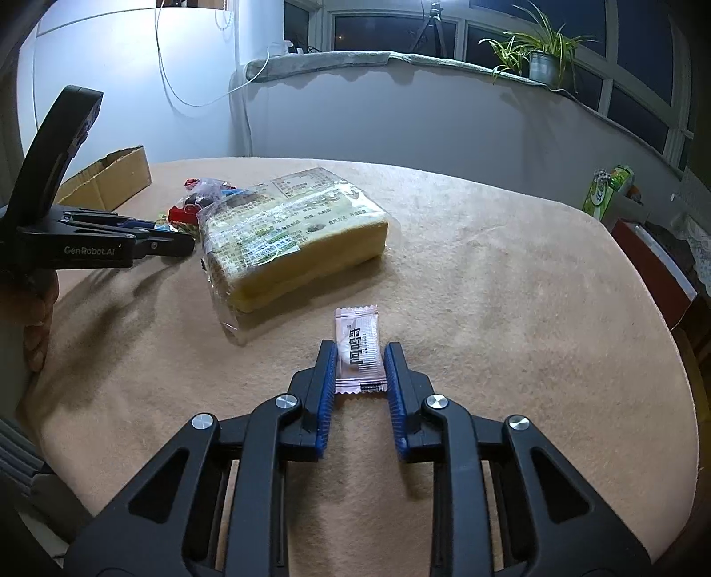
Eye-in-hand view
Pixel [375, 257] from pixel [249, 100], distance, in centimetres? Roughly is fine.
79 cm

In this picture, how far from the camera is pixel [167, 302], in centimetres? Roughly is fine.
15 cm

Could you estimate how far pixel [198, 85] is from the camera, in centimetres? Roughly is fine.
49 cm

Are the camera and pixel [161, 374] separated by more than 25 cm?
no

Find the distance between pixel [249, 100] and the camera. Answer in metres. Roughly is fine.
0.66 m

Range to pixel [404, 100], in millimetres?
593 mm

